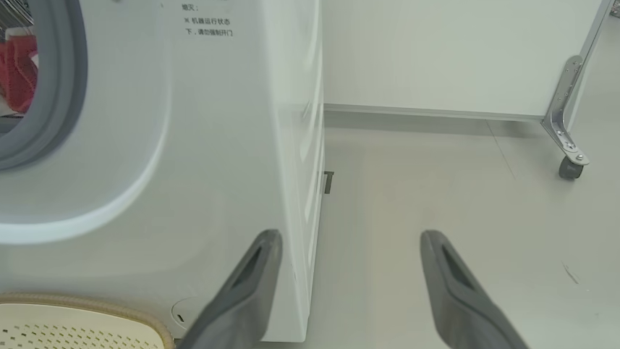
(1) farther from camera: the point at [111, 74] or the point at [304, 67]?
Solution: The point at [304, 67], by depth.
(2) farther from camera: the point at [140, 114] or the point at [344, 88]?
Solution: The point at [344, 88], by depth.
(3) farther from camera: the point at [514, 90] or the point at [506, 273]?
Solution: The point at [514, 90], by depth.
